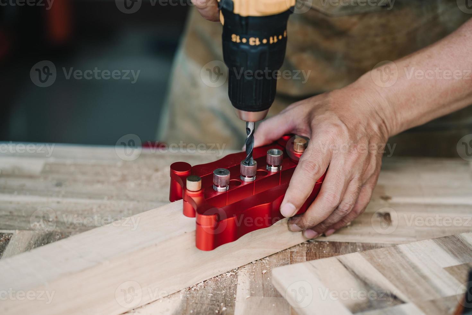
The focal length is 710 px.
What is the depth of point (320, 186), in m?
0.608
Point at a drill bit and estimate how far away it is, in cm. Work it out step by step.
Position in the image: (249, 142)
Opposite edges: (249, 165), (250, 121)
Apparent size = √((250 - 249)² + (165 - 121)²) = 44 px
Physical size ≈ 3.6 cm
Distance from the camera = focal length · physical size / apparent size = 710 · 3.6 / 44 = 58.1 cm
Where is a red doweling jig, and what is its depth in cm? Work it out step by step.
Position in the image: (237, 192)
Opposite edges: (184, 213), (323, 175)
Apparent size = √((323 - 184)² + (213 - 175)²) = 144 px
Physical size ≈ 11.6 cm
Distance from the camera = focal length · physical size / apparent size = 710 · 11.6 / 144 = 57.2 cm
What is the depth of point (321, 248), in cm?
61.6
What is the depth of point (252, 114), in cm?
54.6
